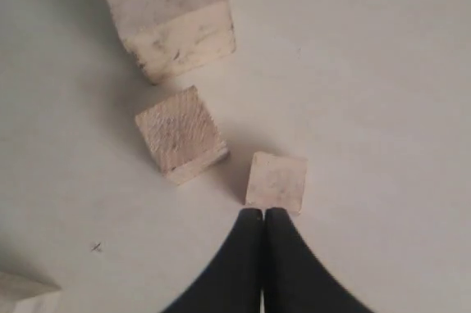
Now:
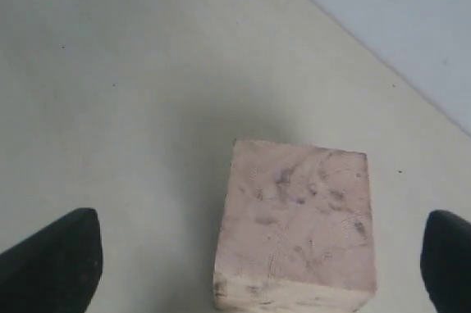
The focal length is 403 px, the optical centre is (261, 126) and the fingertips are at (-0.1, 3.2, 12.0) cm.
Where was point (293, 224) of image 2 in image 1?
out of view
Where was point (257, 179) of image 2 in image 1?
out of view
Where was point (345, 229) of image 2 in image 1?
out of view
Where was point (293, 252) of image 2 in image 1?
[166, 3]
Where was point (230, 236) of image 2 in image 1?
[121, 15]
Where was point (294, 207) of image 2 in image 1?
out of view
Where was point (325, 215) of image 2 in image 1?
out of view
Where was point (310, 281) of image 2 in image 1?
[184, 12]
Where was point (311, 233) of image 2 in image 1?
out of view
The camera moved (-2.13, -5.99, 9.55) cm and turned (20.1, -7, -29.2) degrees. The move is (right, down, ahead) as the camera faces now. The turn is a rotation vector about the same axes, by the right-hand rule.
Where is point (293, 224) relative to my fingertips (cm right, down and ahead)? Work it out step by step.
In image 1: out of view, so can't triangulate
Depth: about 20.4 cm
Right of the camera = (x - centre x) * depth / focal length = (293 - 261) * 20.4 / 403 = 1.6 cm
Down from the camera = (y - centre y) * depth / focal length = (224 - 126) * 20.4 / 403 = 5.0 cm
From the fingertips = (right, down, depth) - fingertips = (1.6, 5.0, 20.4) - (-0.1, 3.2, 12.0) = (1.7, 1.8, 8.4) cm
Between the fingers? no
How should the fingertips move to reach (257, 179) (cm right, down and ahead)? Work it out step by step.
In image 1: out of view, so can't triangulate
Depth: about 21.6 cm
Right of the camera = (x - centre x) * depth / focal length = (257 - 261) * 21.6 / 403 = -0.2 cm
Down from the camera = (y - centre y) * depth / focal length = (179 - 126) * 21.6 / 403 = 2.8 cm
From the fingertips = (right, down, depth) - fingertips = (-0.2, 2.8, 21.6) - (-0.1, 3.2, 12.0) = (-0.1, -0.4, 9.6) cm
Between the fingers? no
